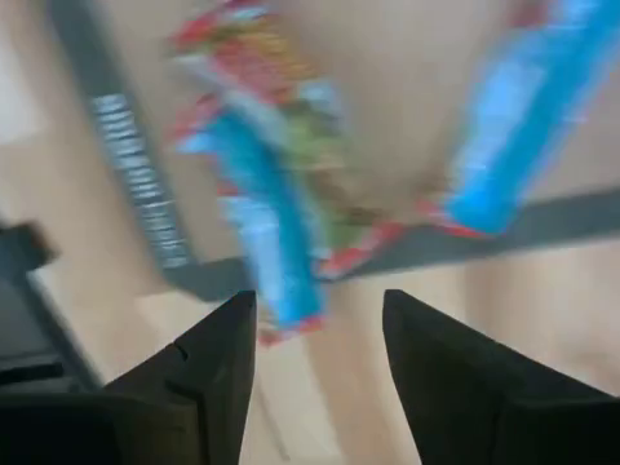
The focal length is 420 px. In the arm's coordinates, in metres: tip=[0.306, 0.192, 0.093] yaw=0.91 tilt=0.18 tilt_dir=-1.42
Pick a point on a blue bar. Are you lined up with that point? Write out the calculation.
Blue bar: at (268, 221)
Going straight down, the gripper lands at: (327, 189)
Error right in the picture ≈ -0.026 m
Error up in the picture ≈ -0.018 m
Picture right, in the arm's axes = (cos(yaw), sin(yaw)) = (cos(0.91), sin(0.91)) = (0.614, 0.790)
Picture up, in the arm's axes = (-sin(yaw), cos(yaw)) = (-0.790, 0.614)
Move = error right × picture right + error up × picture up = -0.026 × (0.614, 0.790) + (-0.018) × (-0.790, 0.614) = (-0.002, -0.032) m
Target = tip + move = (0.306, 0.192) + (-0.002, -0.032) = (0.304, 0.160) m
Distance to move = √((-0.002)² + (-0.032)²) = 0.032 m
Lined up (within 0.02 m)? 0.032 ≥ 0.02, so no
